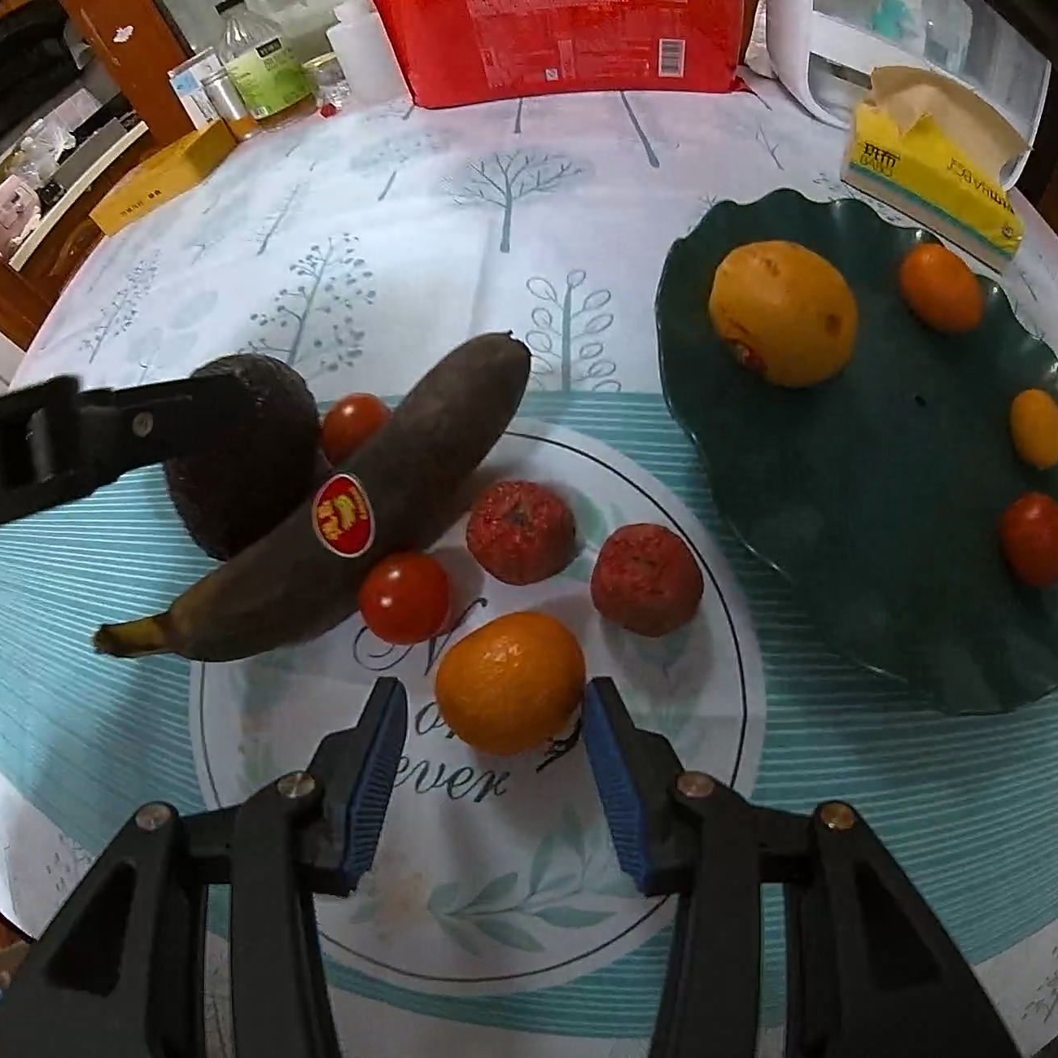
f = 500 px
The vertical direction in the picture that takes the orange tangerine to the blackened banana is up.
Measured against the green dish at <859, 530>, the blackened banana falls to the left in the image.
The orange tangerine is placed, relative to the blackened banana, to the right in this shot.
